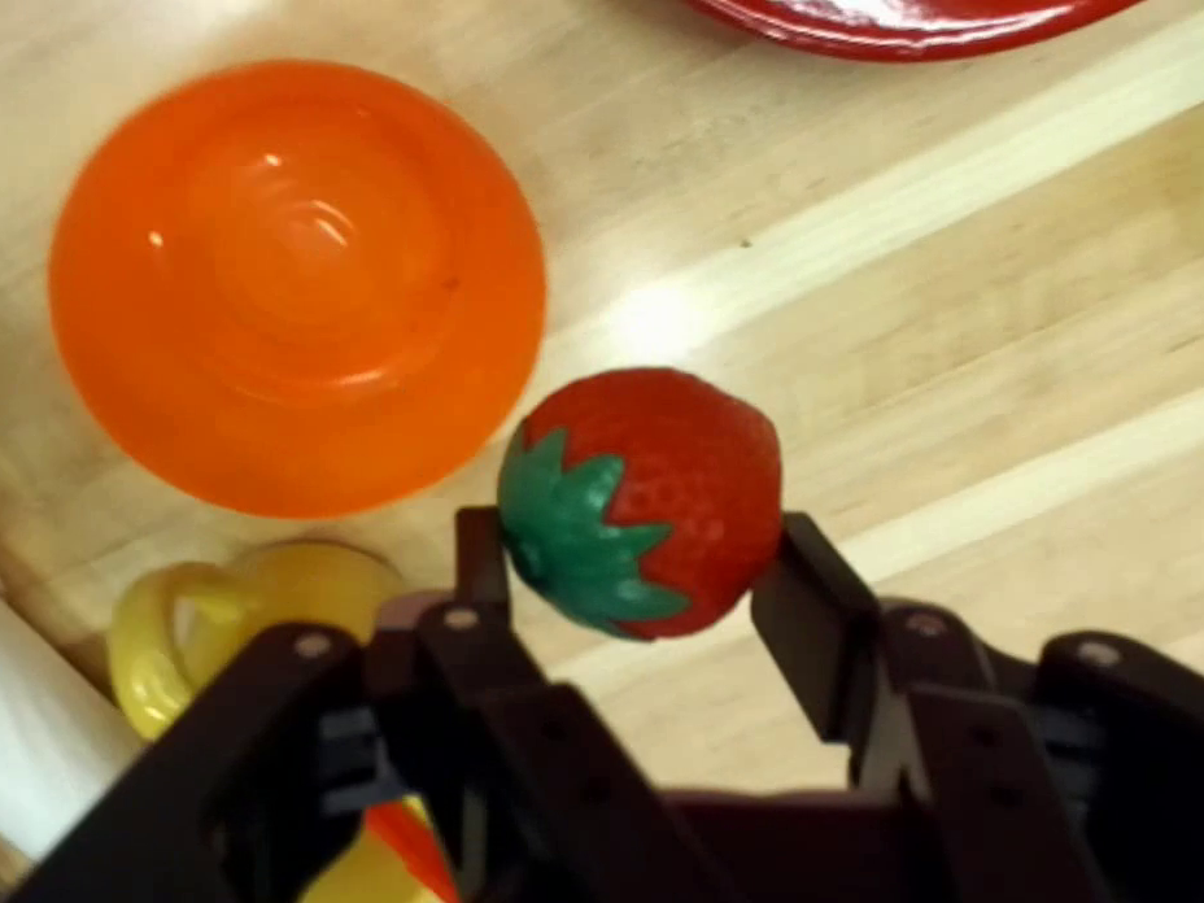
Let me know whether the strawberry exceeds 20 mm in width.
A. No
B. Yes

B

